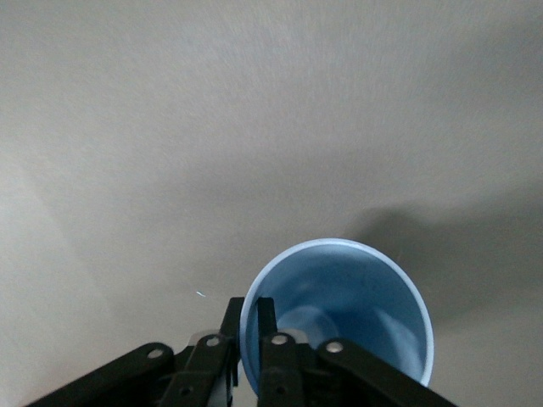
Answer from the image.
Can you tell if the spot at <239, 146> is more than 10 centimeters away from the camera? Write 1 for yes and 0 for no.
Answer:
1
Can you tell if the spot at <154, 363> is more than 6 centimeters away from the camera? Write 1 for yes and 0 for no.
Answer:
1
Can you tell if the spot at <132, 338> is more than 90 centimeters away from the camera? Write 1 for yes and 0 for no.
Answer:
0
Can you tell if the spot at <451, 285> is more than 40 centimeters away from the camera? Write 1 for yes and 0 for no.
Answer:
0
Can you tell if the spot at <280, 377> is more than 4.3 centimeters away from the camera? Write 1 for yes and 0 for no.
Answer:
1
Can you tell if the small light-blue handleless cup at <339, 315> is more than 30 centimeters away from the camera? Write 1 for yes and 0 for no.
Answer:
0
